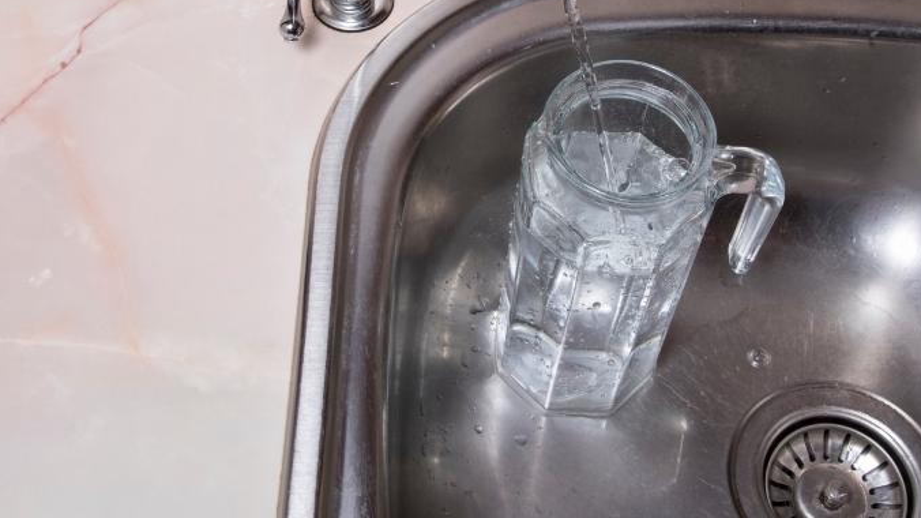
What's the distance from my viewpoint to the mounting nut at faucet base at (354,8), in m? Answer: 0.853 m
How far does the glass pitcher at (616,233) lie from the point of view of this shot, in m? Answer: 0.764 m
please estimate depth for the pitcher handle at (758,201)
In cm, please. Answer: 79.4 cm
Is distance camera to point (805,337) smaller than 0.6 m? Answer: nope
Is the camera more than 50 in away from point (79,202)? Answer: nope
